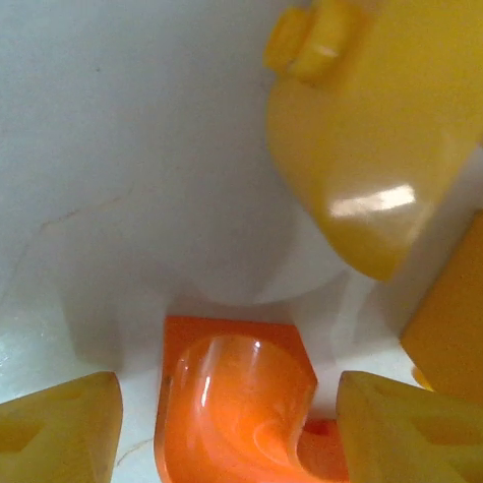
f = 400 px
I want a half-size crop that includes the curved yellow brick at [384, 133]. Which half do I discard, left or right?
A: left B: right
A
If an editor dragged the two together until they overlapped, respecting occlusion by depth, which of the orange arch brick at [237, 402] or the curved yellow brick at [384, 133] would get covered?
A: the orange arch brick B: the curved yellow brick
A
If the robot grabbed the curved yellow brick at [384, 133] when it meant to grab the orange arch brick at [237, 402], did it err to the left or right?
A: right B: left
A
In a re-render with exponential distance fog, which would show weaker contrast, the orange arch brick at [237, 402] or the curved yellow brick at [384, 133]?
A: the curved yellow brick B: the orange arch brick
B
